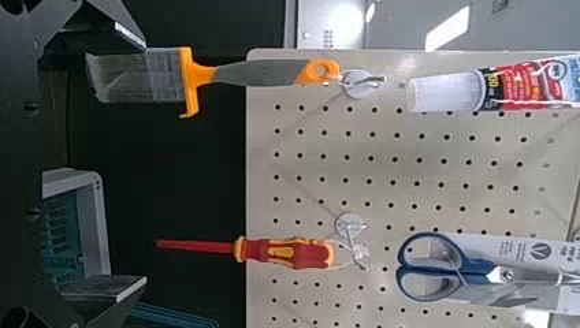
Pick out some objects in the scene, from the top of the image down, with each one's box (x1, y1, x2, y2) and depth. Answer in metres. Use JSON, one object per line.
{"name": "white pegboard", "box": [246, 49, 580, 328], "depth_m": 0.369}
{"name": "white pegboard hook", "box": [339, 70, 387, 98], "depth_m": 0.348}
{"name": "white pegboard hook", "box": [335, 213, 369, 272], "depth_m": 0.376}
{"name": "blue scissors", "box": [397, 232, 580, 302], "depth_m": 0.282}
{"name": "red and yellow screwdriver", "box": [157, 236, 334, 269], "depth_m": 0.292}

